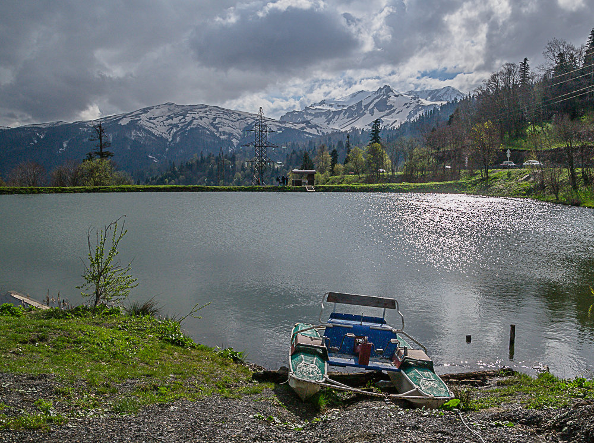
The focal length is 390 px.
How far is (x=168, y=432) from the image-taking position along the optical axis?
6.82 meters

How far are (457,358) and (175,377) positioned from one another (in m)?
9.53

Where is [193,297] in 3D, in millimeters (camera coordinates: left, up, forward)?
(5049, -3711, 19094)

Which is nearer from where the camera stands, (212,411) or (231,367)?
(212,411)

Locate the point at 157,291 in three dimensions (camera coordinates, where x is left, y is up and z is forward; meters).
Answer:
(7.05, -3.53, 19.72)

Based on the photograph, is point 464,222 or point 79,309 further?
point 464,222

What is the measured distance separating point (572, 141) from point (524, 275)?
5422 cm

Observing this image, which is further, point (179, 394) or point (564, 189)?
point (564, 189)

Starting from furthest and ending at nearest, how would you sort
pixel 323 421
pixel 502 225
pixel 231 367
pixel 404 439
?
pixel 502 225, pixel 231 367, pixel 323 421, pixel 404 439

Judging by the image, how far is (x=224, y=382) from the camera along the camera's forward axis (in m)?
10.1

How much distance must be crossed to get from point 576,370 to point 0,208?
6540 centimetres

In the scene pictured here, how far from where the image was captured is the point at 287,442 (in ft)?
24.0

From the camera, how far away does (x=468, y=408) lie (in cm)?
888

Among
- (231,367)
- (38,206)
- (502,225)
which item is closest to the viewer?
(231,367)

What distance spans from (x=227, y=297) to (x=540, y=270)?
20204mm

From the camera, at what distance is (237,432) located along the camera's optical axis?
23.9 ft

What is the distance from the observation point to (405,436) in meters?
7.23

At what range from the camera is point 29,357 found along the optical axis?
356 inches

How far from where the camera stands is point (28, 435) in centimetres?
604

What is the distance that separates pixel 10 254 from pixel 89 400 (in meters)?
25.1

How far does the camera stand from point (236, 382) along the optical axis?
409 inches

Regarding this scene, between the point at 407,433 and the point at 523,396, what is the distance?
4282mm

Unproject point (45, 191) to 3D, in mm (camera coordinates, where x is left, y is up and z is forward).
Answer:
(51236, 6110, 79375)
